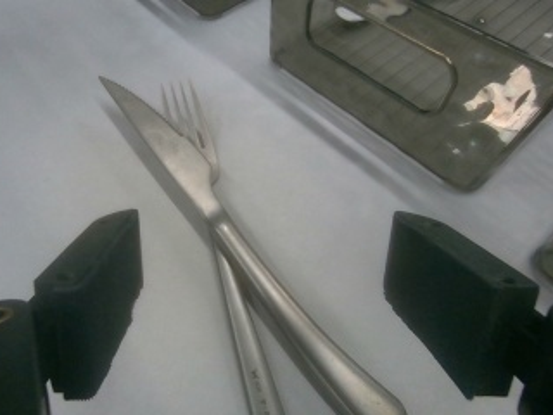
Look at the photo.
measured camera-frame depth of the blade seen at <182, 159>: 19.6 centimeters.
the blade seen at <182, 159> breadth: 1.6 centimeters.
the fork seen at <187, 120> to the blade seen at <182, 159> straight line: 4.4 centimeters.
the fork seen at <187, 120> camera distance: 22.9 centimeters.
